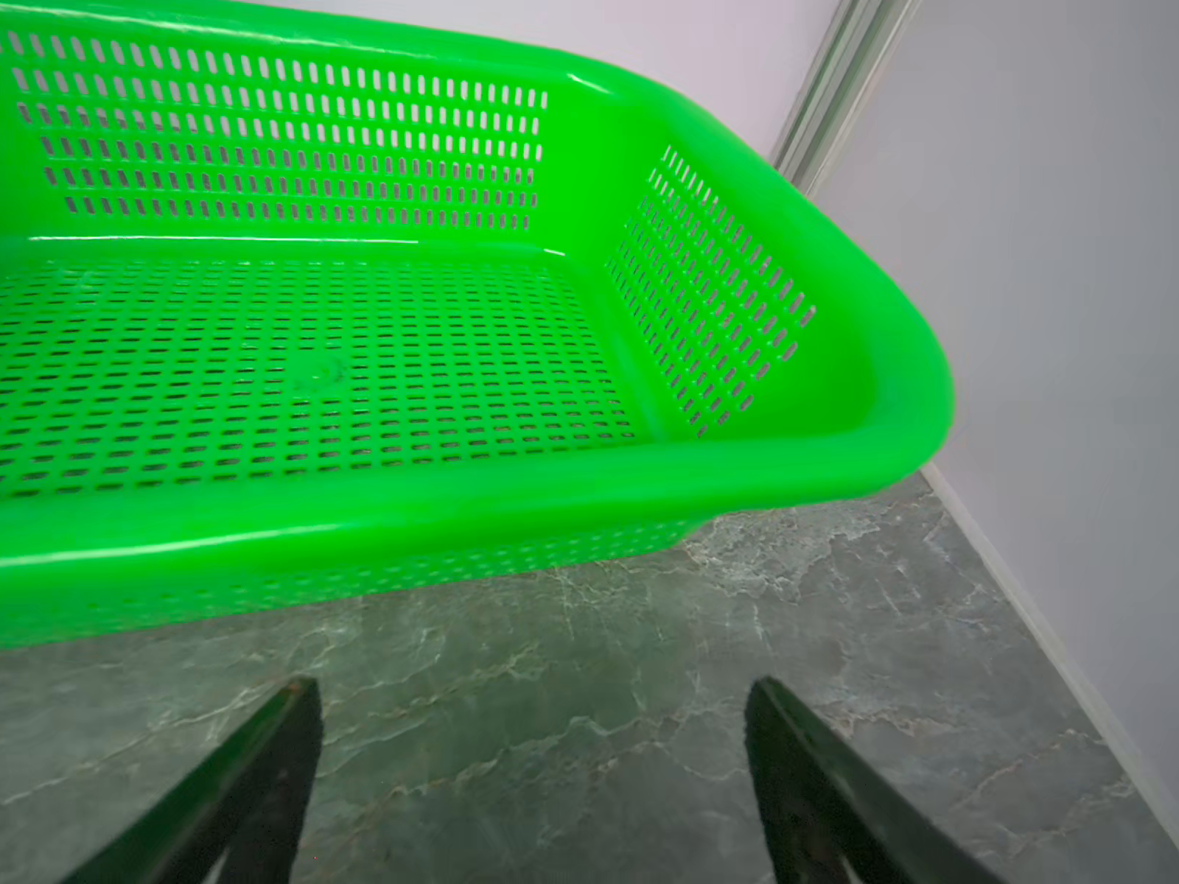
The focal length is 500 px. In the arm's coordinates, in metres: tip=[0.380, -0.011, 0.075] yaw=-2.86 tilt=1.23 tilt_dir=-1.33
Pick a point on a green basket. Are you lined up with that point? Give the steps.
Green basket: pixel (353, 527)
Where the gripper would land, going straight down: (502, 785)
Gap right in the image: about -0.034 m
Gap up in the image: about 0.016 m
Image right, in the arm's axes = (cos(yaw), sin(yaw)) = (cos(-2.86), sin(-2.86)) = (-0.961, -0.278)
Image up, in the arm's axes = (-sin(yaw), cos(yaw)) = (0.278, -0.961)
Move = gap right * image right + gap up * image up = -0.034 * (-0.961, -0.278) + 0.016 * (0.278, -0.961) = (0.037, -0.006) m
New position = tip + move = (0.380, -0.011) + (0.037, -0.006) = (0.417, -0.017) m
Length of the move = sqrt(0.037^2 + (-0.006)^2) = 0.037 m
Lined up (within 0.02 m)? 0.037 >= 0.02, so no
